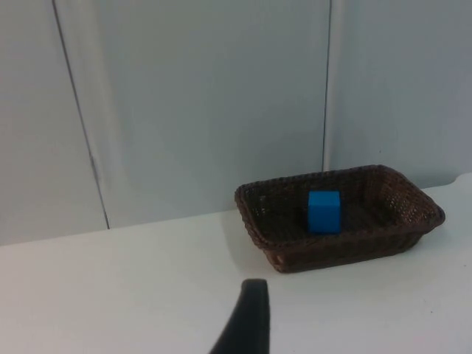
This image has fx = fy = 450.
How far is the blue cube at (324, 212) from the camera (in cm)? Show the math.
Real size: about 4.8 cm
Endpoints: (308, 212), (340, 212)
Size in pixels = 340 - 308 = 32 px
Distance = focal length * real size / size in pixels = 450 * 4.8 / 32 = 67.5 cm
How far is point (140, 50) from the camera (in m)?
0.659
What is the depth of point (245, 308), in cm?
9.9
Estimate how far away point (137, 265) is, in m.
0.712
